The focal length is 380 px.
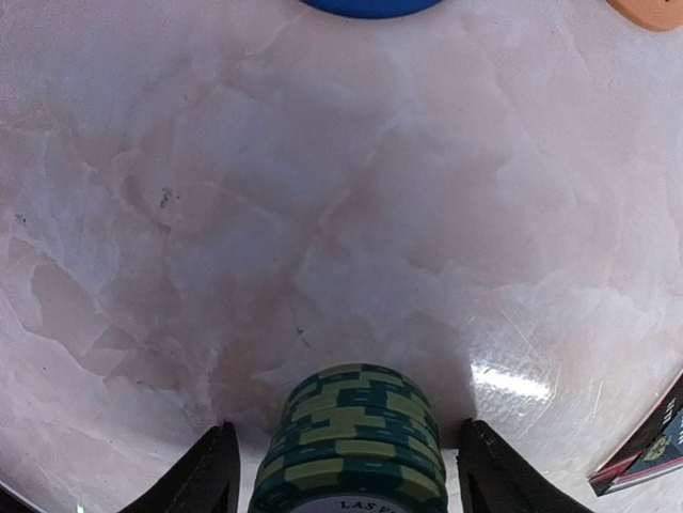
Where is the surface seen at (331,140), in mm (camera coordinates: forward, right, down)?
(74, -2, -24)

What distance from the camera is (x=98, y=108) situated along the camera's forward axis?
0.233 feet

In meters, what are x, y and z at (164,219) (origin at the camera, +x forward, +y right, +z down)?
(0.078, -0.040, -0.008)

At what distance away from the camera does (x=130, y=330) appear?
86 mm

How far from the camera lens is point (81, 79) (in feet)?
0.23

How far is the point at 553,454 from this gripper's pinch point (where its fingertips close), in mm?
69

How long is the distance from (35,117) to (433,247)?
0.11m

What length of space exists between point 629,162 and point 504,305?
5.0cm

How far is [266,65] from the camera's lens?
7.0cm

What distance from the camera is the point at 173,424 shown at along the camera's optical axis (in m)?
0.09

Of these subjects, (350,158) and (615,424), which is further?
(615,424)

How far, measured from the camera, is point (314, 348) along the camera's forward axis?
0.09m

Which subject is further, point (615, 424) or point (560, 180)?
point (615, 424)

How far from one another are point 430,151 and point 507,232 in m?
0.03

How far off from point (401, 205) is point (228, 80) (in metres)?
0.04

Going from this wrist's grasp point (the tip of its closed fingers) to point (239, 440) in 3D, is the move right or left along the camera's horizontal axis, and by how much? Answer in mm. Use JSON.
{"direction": "left", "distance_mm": 30}

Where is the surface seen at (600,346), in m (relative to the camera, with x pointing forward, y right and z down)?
(0.087, 0.073, 0.025)

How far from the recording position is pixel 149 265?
0.08 metres

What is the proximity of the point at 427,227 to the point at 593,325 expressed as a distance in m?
0.06

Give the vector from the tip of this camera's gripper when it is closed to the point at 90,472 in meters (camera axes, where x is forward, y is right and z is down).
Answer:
(0.009, -0.096, 0.030)

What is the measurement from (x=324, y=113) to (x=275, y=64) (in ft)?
0.05

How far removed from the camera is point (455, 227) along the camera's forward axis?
0.259 ft

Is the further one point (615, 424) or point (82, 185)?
point (615, 424)

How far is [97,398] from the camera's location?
0.09 m

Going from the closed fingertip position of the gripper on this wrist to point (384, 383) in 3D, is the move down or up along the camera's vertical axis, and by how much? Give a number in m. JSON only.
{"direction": "up", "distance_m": 0.023}
